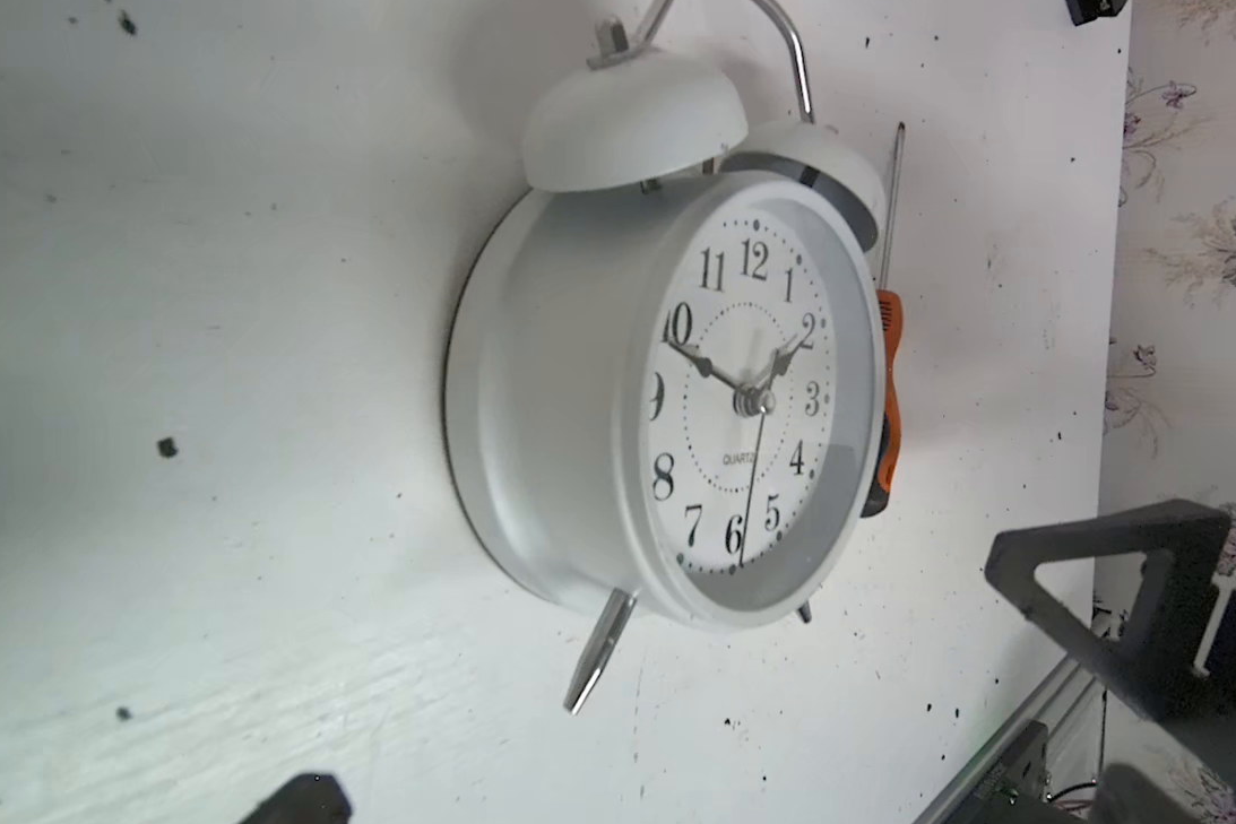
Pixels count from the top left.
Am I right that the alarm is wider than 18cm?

No

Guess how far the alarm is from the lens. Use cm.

14.7cm

